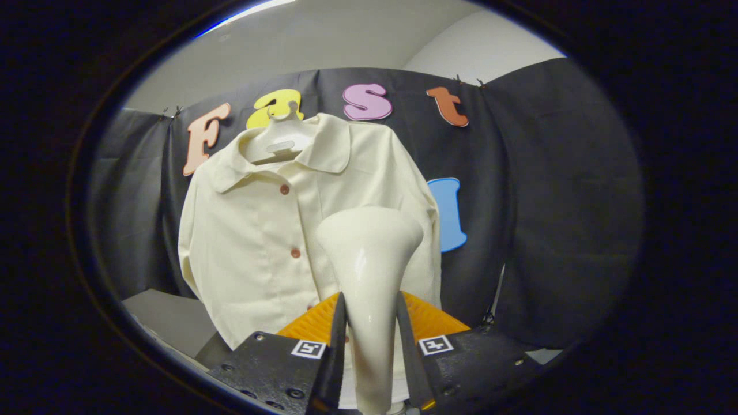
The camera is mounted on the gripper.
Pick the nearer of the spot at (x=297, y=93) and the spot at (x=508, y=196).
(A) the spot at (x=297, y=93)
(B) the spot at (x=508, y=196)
(A)
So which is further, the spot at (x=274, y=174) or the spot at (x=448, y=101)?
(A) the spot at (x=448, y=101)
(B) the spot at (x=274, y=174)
(A)
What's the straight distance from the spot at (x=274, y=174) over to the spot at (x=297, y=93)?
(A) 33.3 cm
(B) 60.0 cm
(B)
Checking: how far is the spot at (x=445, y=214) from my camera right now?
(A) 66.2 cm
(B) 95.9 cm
(A)
